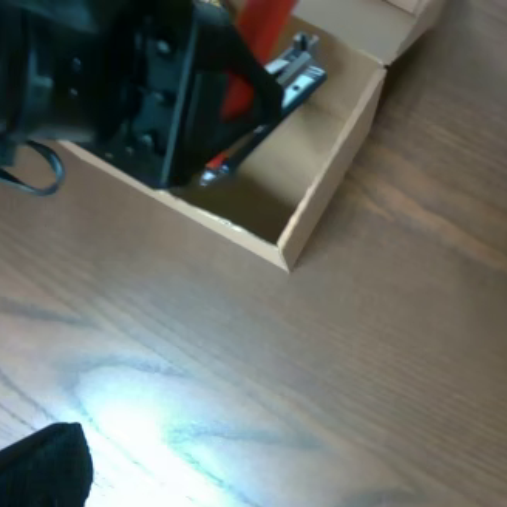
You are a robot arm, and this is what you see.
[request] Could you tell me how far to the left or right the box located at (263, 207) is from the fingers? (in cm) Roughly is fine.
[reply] 5 to the left
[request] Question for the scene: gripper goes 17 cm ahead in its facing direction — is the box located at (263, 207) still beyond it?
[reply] Yes
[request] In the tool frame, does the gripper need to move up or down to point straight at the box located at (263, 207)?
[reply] down
